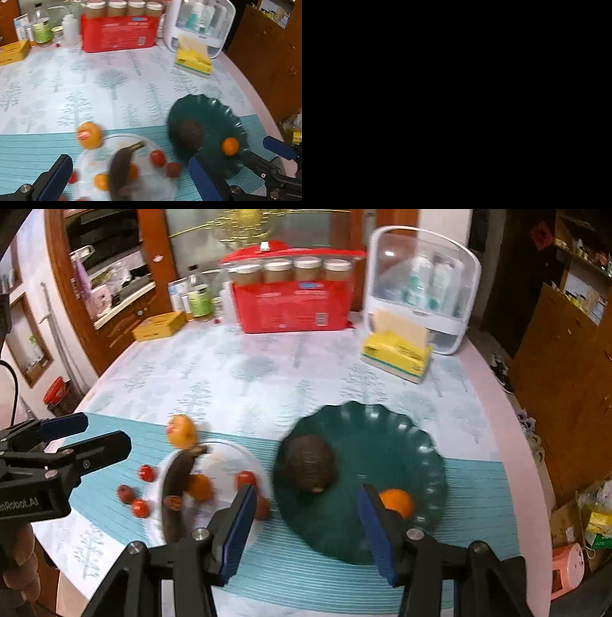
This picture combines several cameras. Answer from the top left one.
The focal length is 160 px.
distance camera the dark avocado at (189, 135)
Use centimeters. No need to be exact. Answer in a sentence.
In camera coordinates, the dark avocado at (189, 135) has a depth of 29 cm.
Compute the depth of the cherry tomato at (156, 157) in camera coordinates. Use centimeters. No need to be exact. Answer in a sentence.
From the viewpoint of this photo, the cherry tomato at (156, 157) is 29 cm away.
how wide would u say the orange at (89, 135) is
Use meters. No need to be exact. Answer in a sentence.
The real-world width of the orange at (89, 135) is close to 0.05 m.
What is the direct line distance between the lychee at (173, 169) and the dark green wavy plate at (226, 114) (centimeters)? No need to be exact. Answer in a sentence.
The straight-line distance between the lychee at (173, 169) and the dark green wavy plate at (226, 114) is 24 cm.
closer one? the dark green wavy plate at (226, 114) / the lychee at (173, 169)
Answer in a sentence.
Of the dark green wavy plate at (226, 114) and the lychee at (173, 169), the one in front from the camera's view is the lychee.
